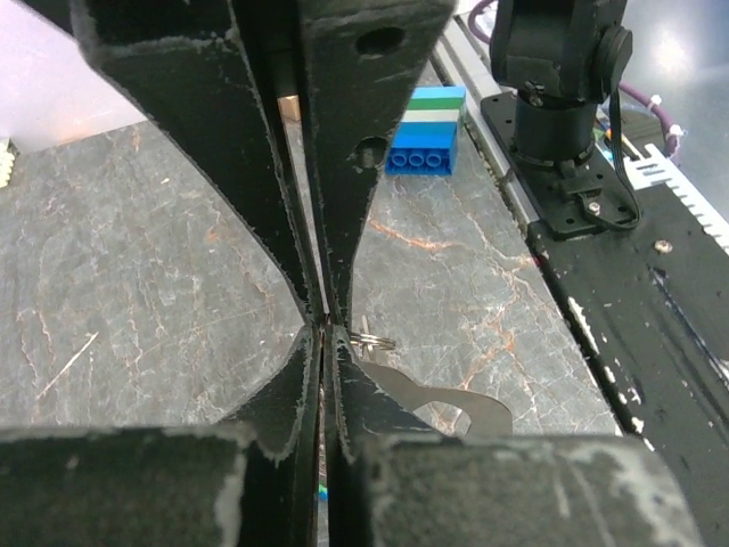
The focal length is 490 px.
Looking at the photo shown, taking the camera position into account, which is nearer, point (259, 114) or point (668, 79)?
point (259, 114)

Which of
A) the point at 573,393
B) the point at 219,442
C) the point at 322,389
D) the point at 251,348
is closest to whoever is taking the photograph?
the point at 219,442

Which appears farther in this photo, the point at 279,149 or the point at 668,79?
the point at 668,79

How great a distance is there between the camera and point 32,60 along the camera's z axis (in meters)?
0.597

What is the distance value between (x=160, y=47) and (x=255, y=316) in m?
0.344

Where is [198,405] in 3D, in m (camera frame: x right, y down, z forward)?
(-0.122, 0.096, 0.352)

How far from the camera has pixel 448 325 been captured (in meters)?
0.361

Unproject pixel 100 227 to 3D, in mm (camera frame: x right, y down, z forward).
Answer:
(-282, -49, 507)

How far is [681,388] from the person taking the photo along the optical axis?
1.005 feet

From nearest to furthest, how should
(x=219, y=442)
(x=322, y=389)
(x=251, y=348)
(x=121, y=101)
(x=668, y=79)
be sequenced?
(x=219, y=442) < (x=322, y=389) < (x=251, y=348) < (x=668, y=79) < (x=121, y=101)

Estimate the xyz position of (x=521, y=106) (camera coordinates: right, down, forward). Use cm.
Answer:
(12.6, -13.5, 40.7)

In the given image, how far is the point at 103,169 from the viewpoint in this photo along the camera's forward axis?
1.900ft

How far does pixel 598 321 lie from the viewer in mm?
343

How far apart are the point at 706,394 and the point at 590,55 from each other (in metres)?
0.224

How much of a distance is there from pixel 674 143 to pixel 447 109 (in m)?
0.193

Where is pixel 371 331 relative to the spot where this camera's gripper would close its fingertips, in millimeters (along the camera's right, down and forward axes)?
(17, 24, 221)

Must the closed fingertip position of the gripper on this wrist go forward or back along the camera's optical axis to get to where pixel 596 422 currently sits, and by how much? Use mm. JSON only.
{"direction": "forward", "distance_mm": 154}

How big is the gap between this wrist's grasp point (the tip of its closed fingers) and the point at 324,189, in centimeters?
5.7

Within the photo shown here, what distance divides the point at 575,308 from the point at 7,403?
0.448 metres

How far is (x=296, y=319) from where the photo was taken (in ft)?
1.267

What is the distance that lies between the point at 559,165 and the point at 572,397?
200mm

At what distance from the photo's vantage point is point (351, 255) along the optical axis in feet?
0.421

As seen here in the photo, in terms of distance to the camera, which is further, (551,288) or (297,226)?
(551,288)

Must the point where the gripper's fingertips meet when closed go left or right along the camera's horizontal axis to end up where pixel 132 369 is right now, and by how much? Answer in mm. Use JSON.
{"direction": "left", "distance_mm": 174}

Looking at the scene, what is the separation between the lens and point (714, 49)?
0.506 meters

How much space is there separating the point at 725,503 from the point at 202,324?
0.356 m

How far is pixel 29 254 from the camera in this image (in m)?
0.499
